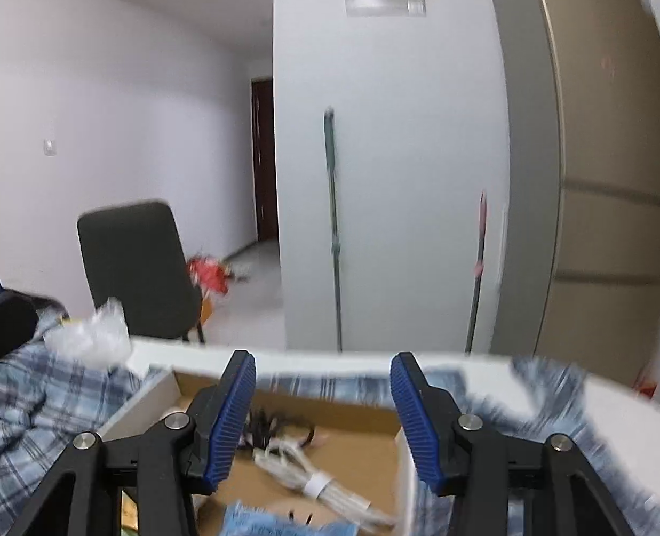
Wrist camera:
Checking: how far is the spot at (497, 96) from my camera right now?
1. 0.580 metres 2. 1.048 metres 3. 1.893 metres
2

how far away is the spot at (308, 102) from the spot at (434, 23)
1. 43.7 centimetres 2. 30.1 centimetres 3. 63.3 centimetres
3

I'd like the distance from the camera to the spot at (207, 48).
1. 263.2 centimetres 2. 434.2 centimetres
1

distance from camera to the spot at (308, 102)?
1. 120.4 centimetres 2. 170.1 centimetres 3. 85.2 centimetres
1

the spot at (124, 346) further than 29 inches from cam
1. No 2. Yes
1

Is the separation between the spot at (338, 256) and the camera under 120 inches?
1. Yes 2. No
1

